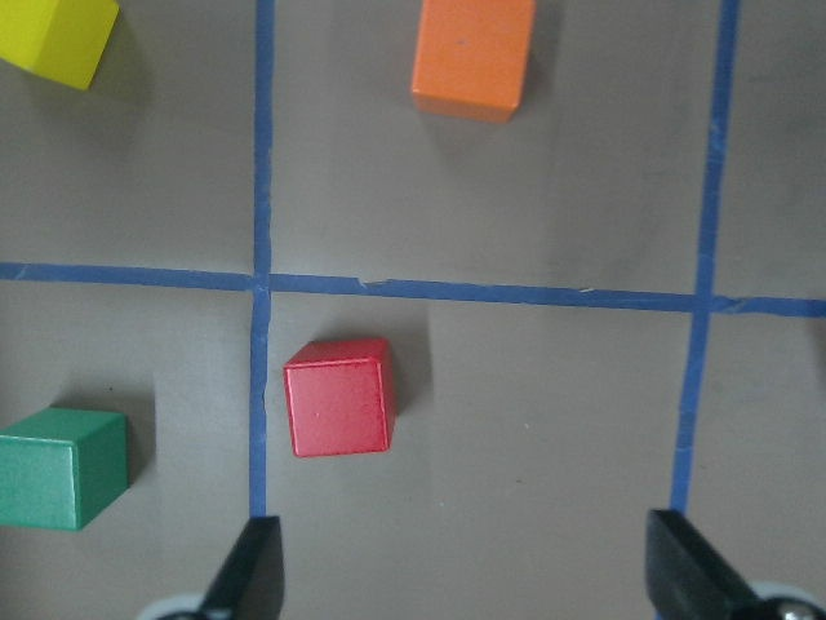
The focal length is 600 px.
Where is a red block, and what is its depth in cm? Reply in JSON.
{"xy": [337, 381], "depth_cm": 29.4}
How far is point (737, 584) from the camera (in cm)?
11.1
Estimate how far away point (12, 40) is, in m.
0.274
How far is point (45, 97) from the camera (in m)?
0.326
